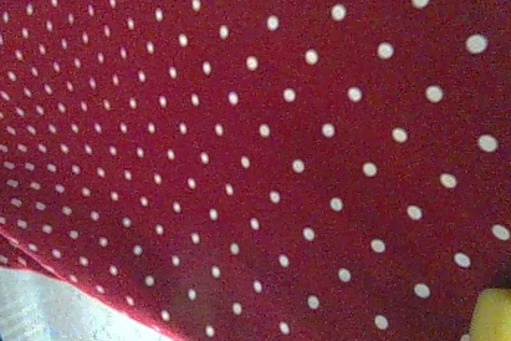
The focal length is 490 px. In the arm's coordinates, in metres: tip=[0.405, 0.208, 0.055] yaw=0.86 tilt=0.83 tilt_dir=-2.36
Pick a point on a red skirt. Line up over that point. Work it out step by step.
Red skirt: at (234, 56)
Where the gripper would land: (346, 236)
Gap right in the image ≈ -0.038 m
Gap up in the image ≈ 0.038 m
Image right, in the arm's axes = (cos(yaw), sin(yaw)) = (cos(0.86), sin(0.86)) = (0.652, 0.758)
Image up, in the arm's axes = (-sin(yaw), cos(yaw)) = (-0.758, 0.652)
Move = gap right · image right + gap up · image up = -0.038 · (0.652, 0.758) + 0.038 · (-0.758, 0.652) = (-0.054, -0.004) m
Goal = tip + move = (0.405, 0.208) + (-0.054, -0.004) = (0.351, 0.204) m
Length of the move = √((-0.054)² + (-0.004)²) = 0.054 m
Lined up to begin with (within 0.02 m)? 0.054 ≥ 0.02, so no
